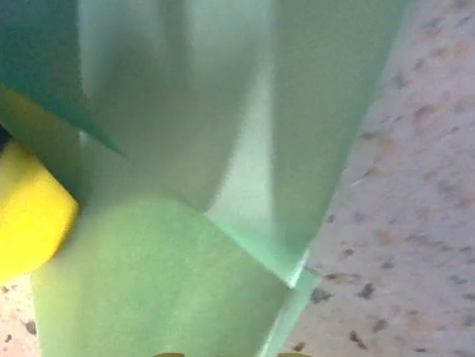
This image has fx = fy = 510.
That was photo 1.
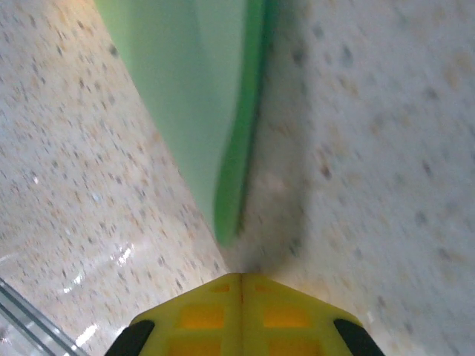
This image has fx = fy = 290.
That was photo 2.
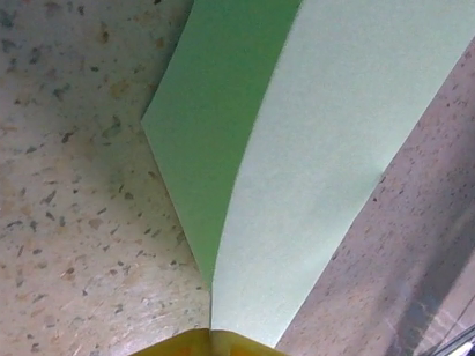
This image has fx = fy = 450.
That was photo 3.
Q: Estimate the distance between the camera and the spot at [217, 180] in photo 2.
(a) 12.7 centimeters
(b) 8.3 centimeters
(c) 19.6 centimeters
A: b
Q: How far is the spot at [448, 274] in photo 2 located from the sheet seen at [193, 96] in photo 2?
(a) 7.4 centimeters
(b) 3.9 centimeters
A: a
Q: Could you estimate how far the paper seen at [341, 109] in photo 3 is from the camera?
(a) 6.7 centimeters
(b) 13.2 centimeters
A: b
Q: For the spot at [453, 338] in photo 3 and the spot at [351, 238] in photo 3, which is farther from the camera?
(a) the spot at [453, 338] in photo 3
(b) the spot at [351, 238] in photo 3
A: a
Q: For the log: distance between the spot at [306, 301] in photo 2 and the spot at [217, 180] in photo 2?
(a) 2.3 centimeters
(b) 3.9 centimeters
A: b
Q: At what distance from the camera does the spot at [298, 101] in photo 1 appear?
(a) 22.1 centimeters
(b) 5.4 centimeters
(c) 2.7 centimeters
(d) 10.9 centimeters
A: d
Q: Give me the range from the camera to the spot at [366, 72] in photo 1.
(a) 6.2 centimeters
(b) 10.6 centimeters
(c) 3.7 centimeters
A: b
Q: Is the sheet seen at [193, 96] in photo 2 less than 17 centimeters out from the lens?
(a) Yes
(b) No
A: a
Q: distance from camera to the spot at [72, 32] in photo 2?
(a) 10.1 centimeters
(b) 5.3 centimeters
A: a
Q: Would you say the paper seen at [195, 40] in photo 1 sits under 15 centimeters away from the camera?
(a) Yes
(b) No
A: a
